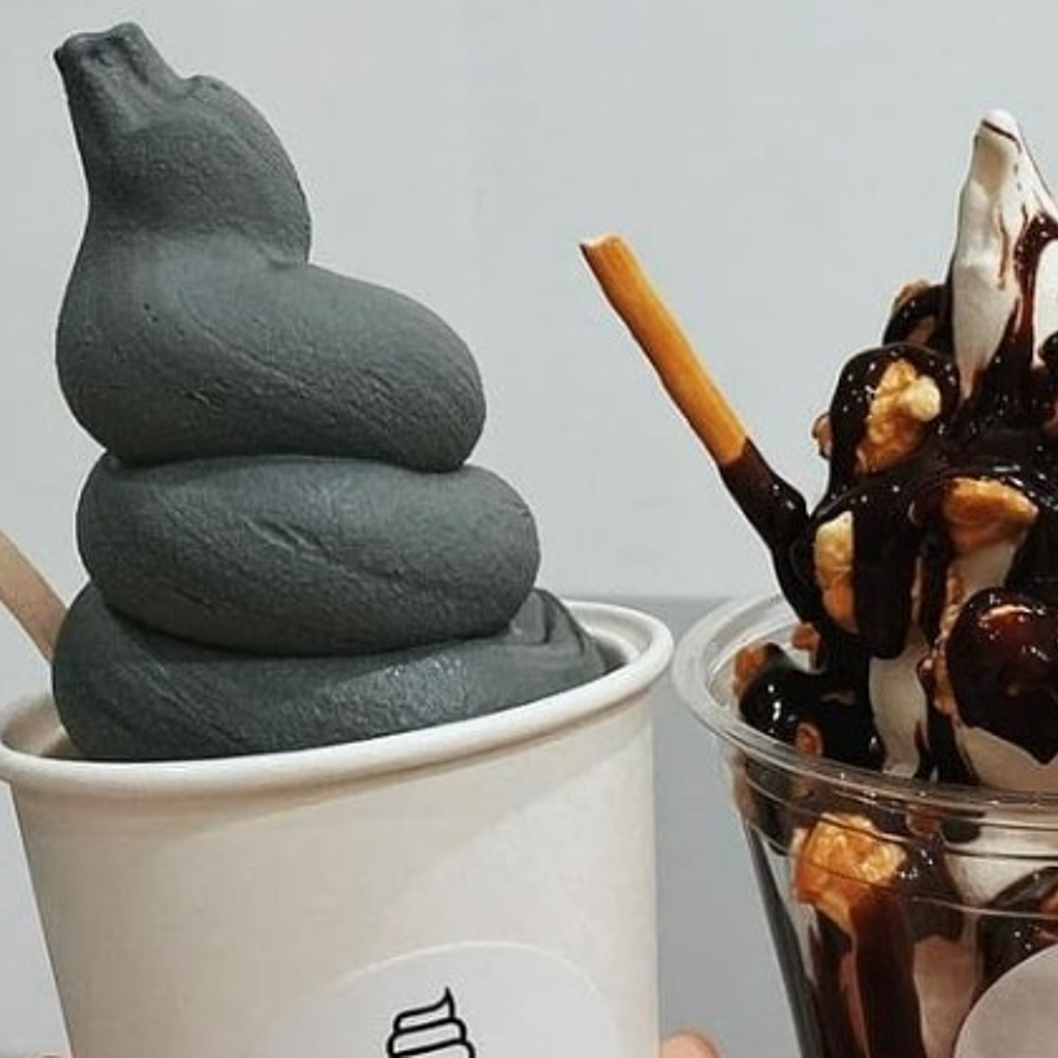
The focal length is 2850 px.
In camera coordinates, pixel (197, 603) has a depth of 0.339 meters.
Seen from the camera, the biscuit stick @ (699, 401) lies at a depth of 0.380 meters.
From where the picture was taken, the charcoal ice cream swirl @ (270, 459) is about 0.346 meters away.
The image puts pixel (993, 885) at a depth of 0.351 meters.
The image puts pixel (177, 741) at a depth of 0.339 meters.
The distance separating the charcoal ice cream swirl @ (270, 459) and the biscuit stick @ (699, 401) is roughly 0.064 meters.
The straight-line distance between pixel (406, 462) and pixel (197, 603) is 0.033 meters.
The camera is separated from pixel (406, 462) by 0.353 meters.
